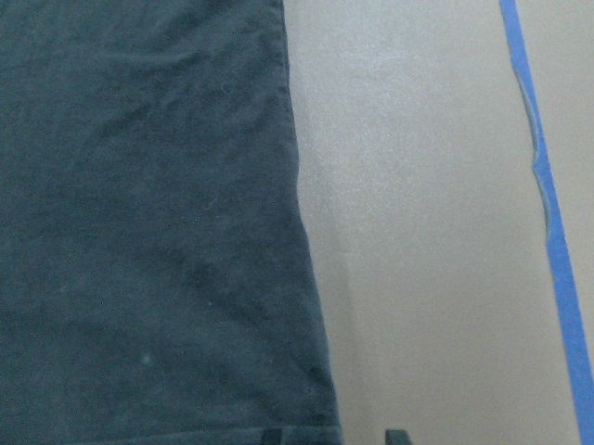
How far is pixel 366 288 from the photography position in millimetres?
187

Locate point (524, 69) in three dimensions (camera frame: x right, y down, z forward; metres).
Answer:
(0.125, -0.084, 0.236)

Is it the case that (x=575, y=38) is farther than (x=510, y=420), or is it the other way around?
(x=575, y=38)

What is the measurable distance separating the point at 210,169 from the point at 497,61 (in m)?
0.168

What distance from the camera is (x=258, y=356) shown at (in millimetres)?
169

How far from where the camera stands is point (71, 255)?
18.7cm

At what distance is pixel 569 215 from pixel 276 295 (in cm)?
14.4

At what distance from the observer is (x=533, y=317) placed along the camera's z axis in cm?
18.4

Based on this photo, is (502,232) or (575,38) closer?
(502,232)

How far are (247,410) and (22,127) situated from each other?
0.174 m

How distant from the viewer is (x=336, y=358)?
176 millimetres

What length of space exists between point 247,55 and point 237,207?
3.50 inches

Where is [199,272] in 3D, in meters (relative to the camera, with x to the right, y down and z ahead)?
(-0.042, 0.022, 0.184)

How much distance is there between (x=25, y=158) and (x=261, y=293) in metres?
0.133

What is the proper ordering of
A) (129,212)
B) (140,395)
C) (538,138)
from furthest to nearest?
(538,138)
(129,212)
(140,395)

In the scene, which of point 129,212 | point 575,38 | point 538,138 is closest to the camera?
point 129,212

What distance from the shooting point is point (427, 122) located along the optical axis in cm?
22.1

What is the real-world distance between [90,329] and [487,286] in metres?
0.170

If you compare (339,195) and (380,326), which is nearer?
(380,326)

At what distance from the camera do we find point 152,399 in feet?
0.544

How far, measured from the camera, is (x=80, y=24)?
238 millimetres

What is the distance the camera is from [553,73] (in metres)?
0.235

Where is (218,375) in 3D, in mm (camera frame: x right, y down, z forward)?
(-31, 60, 168)
